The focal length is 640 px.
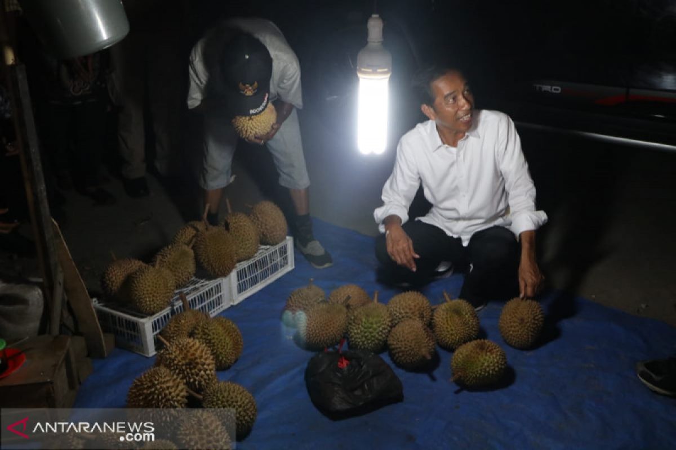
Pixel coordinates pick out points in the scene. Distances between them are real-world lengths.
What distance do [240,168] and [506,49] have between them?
2160 millimetres

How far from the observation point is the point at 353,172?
13.6 ft

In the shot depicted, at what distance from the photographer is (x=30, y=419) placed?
2.18 metres

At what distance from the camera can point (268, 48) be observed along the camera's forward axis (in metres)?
3.26

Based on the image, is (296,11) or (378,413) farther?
(296,11)

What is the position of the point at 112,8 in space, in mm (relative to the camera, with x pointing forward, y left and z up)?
(2023, 708, 681)

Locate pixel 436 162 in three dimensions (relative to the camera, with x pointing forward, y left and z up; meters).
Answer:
(3.09, -0.47, 0.30)

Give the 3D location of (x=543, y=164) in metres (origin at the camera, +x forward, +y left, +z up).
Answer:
(3.36, -1.07, 0.32)

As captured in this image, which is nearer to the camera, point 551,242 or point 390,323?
point 390,323

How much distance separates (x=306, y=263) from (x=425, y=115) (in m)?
1.07

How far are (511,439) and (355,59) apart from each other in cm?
221

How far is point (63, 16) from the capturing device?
1.95 metres

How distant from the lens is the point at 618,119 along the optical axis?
310 centimetres

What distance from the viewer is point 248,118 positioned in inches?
124

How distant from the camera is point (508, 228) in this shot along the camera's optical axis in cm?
316

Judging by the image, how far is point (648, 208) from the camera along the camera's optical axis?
10.3ft

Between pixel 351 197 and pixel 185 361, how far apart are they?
202 centimetres

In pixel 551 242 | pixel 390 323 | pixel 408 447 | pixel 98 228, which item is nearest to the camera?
pixel 408 447

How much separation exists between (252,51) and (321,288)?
4.13 feet

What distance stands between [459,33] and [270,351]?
6.41 ft

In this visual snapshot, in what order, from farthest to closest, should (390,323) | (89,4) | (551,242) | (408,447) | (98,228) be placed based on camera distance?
(98,228)
(551,242)
(390,323)
(408,447)
(89,4)

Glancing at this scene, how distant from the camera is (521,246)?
2.90m

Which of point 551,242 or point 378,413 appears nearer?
point 378,413
